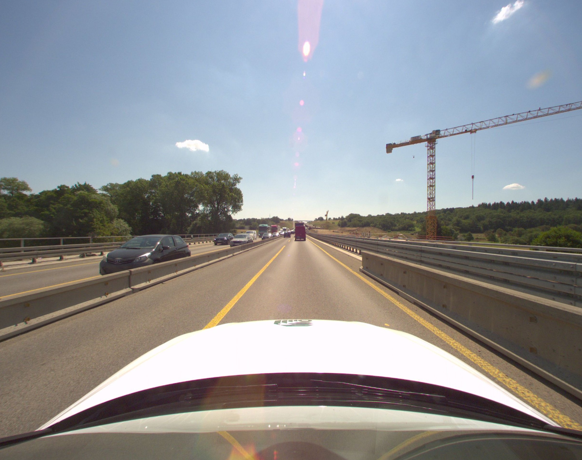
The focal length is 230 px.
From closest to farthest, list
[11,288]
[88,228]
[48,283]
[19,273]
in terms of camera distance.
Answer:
[11,288] < [48,283] < [19,273] < [88,228]

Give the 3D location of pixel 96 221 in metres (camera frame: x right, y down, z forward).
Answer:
(-46.88, -2.07, 55.90)

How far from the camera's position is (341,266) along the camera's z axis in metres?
10.5

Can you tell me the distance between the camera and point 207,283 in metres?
7.11

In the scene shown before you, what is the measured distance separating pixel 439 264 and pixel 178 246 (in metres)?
9.67

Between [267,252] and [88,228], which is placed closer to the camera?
[267,252]

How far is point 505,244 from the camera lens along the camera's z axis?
5.69m

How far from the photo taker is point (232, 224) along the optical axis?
77819 mm

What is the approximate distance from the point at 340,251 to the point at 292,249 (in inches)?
194

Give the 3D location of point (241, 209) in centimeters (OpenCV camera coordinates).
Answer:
(-1651, -658, 7756)

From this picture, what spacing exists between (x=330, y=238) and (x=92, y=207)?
64.0 m

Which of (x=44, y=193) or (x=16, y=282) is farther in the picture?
(x=44, y=193)

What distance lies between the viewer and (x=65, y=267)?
1102cm

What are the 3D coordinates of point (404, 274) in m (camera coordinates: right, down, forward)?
(2.73, 1.07, 5.60)

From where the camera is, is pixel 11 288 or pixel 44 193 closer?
pixel 11 288

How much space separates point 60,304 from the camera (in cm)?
419

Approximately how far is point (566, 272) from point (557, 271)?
0.37 ft

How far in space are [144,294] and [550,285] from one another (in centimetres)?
811

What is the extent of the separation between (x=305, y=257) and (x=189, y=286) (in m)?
8.63

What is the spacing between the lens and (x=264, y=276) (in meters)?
8.23

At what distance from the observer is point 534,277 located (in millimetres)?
3726

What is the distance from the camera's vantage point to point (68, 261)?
12.8 meters

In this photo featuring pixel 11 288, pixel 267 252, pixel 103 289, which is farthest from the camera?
pixel 267 252
